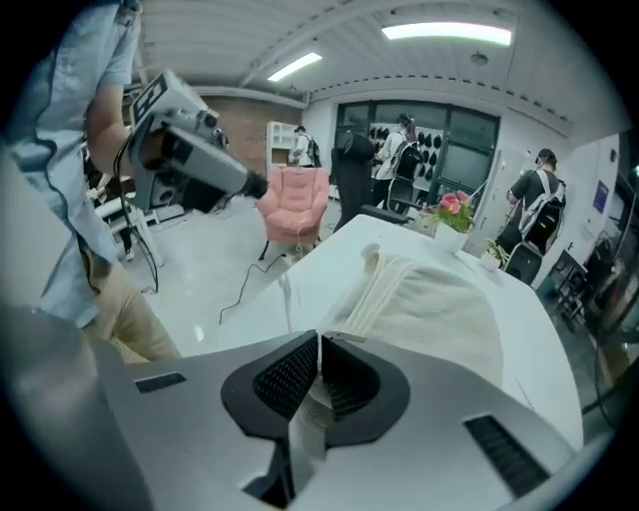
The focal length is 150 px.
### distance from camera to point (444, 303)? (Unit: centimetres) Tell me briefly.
Around 18.8 cm.

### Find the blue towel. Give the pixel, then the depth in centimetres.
I don't see a blue towel.

